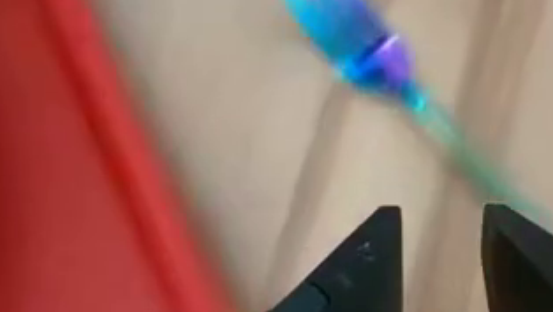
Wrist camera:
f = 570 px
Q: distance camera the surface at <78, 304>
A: Around 20.7 cm
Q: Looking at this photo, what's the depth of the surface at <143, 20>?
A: Around 23.0 cm
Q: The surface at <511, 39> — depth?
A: Around 20.1 cm
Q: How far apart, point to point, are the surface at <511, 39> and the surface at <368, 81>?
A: Around 5.7 cm
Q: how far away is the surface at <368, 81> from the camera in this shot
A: Around 20.5 cm
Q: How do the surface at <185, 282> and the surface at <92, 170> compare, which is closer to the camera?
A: The surface at <185, 282>
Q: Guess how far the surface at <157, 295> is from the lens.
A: Around 20.2 cm
